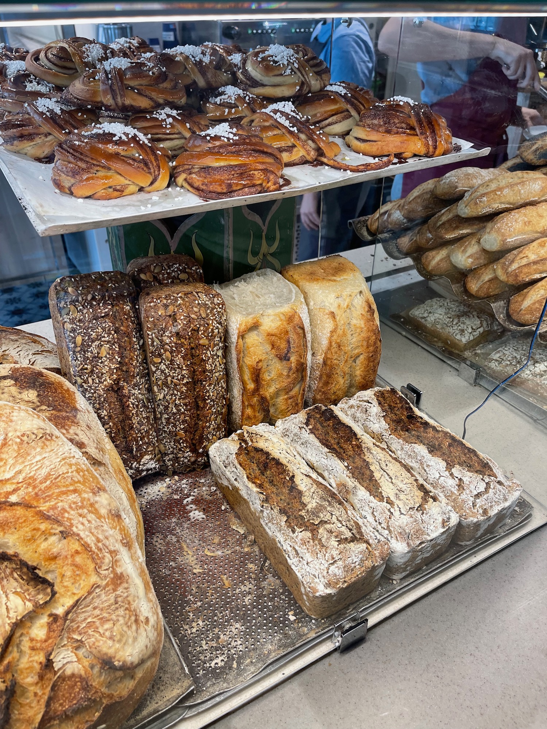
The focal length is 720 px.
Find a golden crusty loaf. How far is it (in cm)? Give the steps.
Location: (298, 520)
Opposite edges: (229, 437), (361, 596)
Apparent size = sqrt((361 - 229)**2 + (596 - 437)**2) = 207 px
Actual size ~ 20.4 cm
Depth = focal length * actual size / apparent size = 720 * 20.4 / 207 = 71.0 cm
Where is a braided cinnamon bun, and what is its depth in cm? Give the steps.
Location: (125, 87)
Opposite edges: (62, 93), (183, 87)
Apparent size = sqrt((183 - 62)**2 + (93 - 87)**2) = 121 px
Actual size ~ 13.2 cm
Depth = focal length * actual size / apparent size = 720 * 13.2 / 121 = 78.5 cm
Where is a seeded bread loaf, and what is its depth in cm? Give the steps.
Location: (108, 360)
Opposite edges: (80, 275), (144, 474)
Apparent size = sqrt((144 - 80)**2 + (474 - 275)**2) = 209 px
Actual size ~ 22.3 cm
Depth = focal length * actual size / apparent size = 720 * 22.3 / 209 = 76.8 cm
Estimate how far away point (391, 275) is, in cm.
108.4
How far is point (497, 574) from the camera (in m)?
0.775
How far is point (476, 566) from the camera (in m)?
0.780
